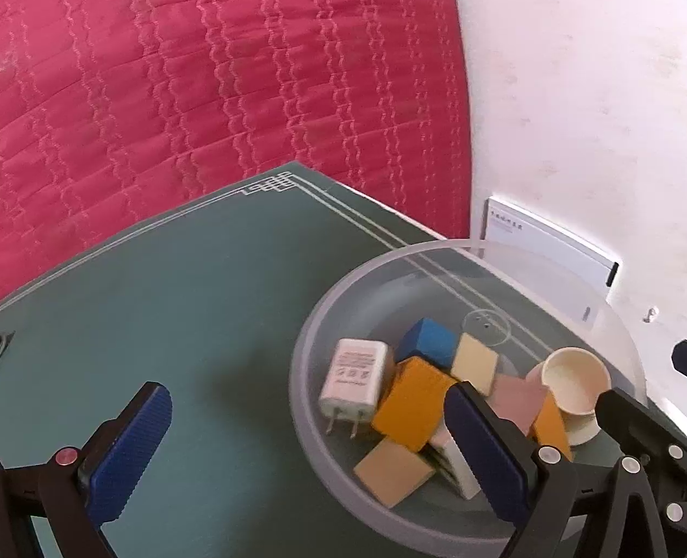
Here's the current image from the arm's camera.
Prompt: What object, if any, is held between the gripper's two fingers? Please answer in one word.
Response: Nothing

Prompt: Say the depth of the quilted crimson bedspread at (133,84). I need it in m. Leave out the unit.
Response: 0.358

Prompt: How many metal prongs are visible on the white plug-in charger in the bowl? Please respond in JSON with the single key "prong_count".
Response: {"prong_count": 2}

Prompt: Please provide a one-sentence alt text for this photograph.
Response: A translucent bowl of colourful blocks and other small items rests on a dark green table beside a red quilted fabric.

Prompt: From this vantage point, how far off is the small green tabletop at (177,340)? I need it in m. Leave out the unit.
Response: 0.252

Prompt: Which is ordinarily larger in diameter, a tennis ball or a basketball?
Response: A basketball is ordinarily larger in diameter than a tennis ball.

